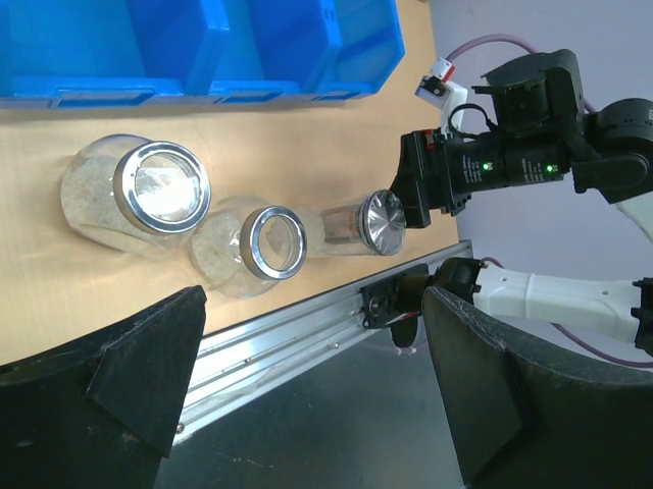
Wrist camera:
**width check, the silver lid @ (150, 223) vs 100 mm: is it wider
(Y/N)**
N

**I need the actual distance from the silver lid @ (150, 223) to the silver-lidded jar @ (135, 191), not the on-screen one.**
24 mm

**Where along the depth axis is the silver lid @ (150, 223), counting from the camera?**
277 mm

